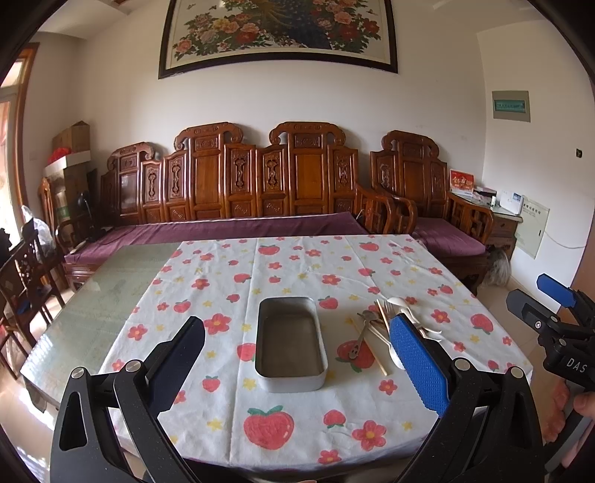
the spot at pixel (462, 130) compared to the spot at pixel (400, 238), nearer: the spot at pixel (400, 238)
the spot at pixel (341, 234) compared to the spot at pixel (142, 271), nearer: the spot at pixel (142, 271)
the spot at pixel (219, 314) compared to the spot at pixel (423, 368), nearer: the spot at pixel (423, 368)
